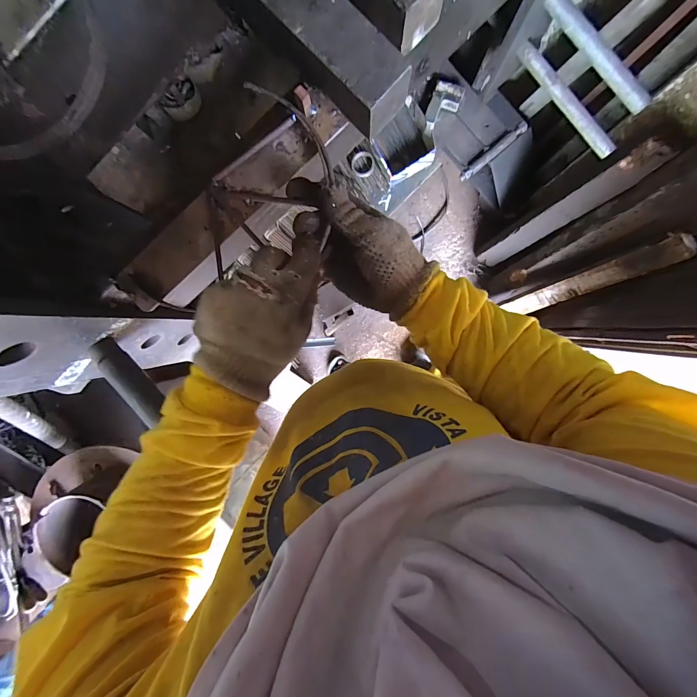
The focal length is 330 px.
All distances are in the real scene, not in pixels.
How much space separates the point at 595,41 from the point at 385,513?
0.74 metres

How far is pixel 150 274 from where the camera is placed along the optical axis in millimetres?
331

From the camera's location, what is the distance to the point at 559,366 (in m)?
0.28

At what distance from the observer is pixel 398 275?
0.993 feet

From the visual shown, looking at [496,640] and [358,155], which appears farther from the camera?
[358,155]

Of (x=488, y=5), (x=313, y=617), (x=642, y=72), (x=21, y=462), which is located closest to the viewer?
(x=313, y=617)

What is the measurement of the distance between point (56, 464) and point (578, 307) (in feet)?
3.95

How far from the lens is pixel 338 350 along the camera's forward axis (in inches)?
51.52

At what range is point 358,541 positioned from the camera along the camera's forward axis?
0.17m

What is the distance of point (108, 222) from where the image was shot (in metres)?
0.67

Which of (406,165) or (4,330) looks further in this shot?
(406,165)

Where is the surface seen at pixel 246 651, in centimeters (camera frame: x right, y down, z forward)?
(-3.9, 11.7, 12.7)

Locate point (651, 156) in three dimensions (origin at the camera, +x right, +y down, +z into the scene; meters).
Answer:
(0.613, -0.389, 0.664)

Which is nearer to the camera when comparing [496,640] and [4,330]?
[496,640]

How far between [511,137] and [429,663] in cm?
103.1

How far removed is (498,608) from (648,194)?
90.6cm

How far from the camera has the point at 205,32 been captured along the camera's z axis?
0.47 meters

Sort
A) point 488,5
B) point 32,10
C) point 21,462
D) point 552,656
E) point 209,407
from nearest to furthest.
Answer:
1. point 552,656
2. point 209,407
3. point 32,10
4. point 488,5
5. point 21,462

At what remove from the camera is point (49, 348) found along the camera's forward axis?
13.13 inches

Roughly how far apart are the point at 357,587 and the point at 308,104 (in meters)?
0.36

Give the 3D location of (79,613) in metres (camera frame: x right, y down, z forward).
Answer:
(-0.182, 0.179, 0.222)

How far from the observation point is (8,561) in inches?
17.84

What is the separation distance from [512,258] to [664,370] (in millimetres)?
604
